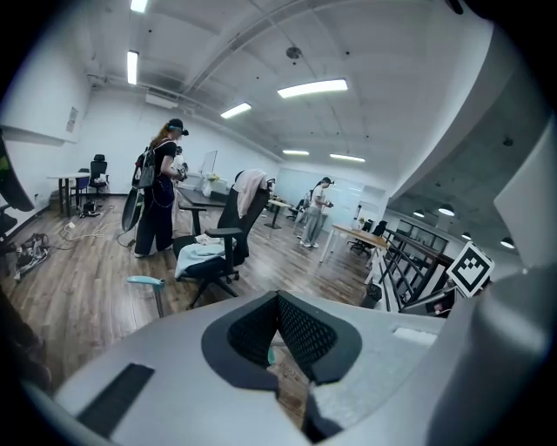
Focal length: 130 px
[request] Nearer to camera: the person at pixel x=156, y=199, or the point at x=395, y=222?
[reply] person at pixel x=156, y=199
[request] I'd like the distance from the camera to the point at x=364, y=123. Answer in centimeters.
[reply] 287.9
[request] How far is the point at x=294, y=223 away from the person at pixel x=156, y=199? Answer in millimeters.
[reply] 4535
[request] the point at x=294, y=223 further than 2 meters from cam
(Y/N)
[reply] Y
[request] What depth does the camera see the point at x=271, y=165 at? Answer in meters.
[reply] 6.194
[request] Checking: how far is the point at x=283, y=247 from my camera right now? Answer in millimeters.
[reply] 2620
